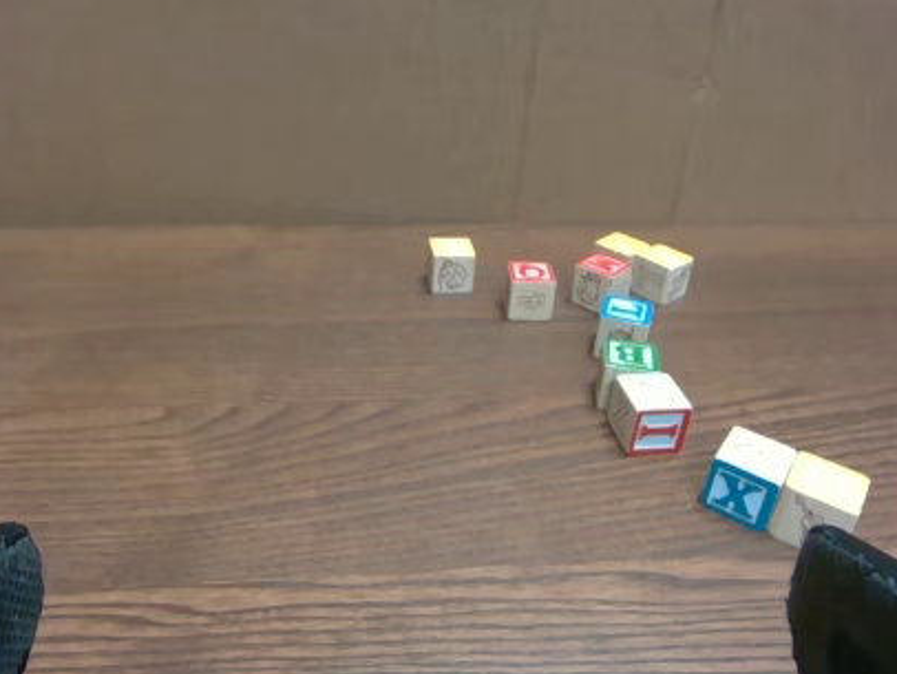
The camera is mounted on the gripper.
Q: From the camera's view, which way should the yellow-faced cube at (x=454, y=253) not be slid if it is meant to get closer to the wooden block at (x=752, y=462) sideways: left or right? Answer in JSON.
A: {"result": "left"}
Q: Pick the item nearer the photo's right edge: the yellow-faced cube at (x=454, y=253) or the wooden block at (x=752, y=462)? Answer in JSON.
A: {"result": "the wooden block"}
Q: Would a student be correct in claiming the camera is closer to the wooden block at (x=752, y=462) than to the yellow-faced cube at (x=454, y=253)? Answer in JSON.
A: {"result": "yes"}
